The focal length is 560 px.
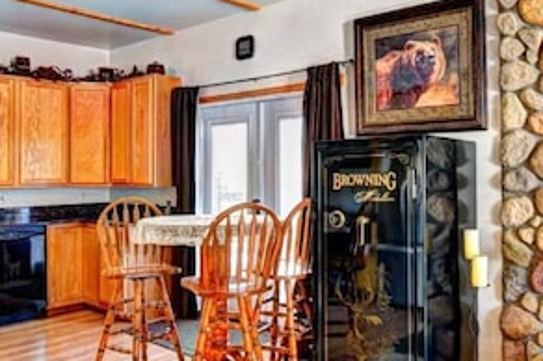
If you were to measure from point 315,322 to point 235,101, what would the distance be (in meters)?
2.28

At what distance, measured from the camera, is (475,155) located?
334cm

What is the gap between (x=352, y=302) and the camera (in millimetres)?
3174

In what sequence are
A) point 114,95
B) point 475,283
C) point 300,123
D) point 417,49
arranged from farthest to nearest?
point 114,95 → point 300,123 → point 417,49 → point 475,283

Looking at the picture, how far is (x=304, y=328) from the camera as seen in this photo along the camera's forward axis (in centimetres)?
389

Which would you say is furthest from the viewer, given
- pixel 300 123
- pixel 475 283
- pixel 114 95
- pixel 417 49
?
pixel 114 95

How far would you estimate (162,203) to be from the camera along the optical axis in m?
5.66

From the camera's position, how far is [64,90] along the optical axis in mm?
5754

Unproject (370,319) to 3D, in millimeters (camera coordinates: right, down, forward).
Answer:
(557, 760, 3094)

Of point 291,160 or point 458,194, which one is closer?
point 458,194

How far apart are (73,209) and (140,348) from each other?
285 cm

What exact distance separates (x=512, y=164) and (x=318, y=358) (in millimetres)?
1602

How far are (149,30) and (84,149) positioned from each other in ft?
4.53

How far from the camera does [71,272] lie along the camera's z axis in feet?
18.7

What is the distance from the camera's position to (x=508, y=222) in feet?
10.5

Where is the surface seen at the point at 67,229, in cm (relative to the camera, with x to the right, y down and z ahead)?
(-196, 47, 572)

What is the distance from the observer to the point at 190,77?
539cm

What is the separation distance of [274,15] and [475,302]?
2.68 m

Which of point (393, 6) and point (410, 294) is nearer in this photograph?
point (410, 294)

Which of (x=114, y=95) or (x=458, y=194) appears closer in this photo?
(x=458, y=194)

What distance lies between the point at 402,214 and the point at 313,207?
695 millimetres

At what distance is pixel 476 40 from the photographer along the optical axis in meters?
3.31

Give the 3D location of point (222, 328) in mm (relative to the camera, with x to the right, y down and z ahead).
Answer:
(-268, 842, 3294)
